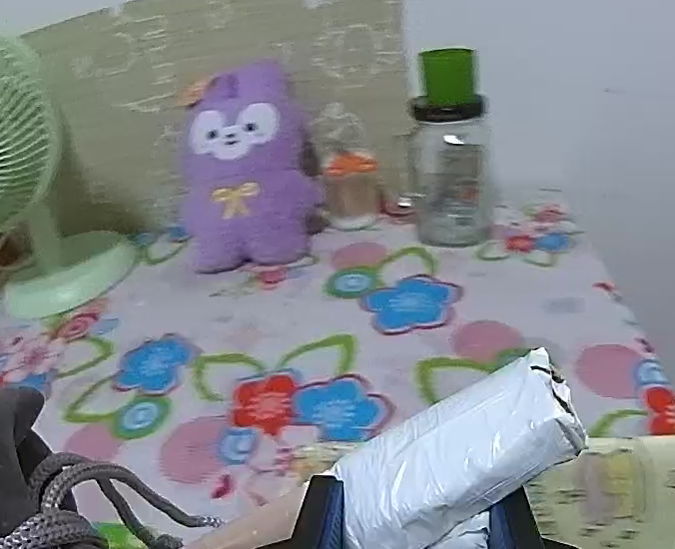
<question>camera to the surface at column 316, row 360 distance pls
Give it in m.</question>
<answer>~0.468 m.</answer>
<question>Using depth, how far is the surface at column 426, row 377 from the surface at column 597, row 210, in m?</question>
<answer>~0.418 m.</answer>
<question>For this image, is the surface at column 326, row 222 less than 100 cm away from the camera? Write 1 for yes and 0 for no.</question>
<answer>1</answer>
